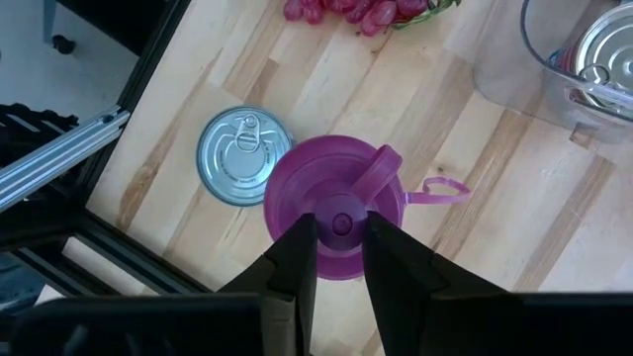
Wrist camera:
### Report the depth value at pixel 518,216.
10.8 in

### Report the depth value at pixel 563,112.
10.6 in

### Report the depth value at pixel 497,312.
1.6 in

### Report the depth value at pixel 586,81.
6.8 in

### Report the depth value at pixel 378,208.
4.5 in

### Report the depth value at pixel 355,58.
11.4 in

